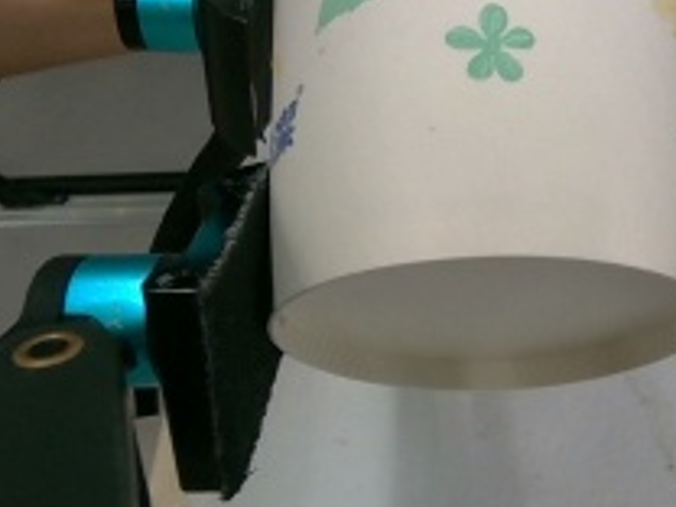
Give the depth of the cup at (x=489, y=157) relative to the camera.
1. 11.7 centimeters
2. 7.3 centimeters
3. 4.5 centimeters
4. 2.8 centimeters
2
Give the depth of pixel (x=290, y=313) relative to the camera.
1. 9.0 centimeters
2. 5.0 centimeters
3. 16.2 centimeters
1
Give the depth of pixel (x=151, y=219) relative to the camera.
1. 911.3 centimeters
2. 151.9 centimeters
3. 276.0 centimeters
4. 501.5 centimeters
2
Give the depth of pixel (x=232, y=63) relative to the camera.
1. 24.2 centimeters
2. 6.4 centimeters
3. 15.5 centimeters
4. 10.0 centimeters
4
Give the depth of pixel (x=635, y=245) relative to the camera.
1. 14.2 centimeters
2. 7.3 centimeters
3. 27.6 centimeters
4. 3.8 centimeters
2
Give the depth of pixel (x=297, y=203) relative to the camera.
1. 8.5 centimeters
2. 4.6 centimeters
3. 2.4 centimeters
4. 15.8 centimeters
1
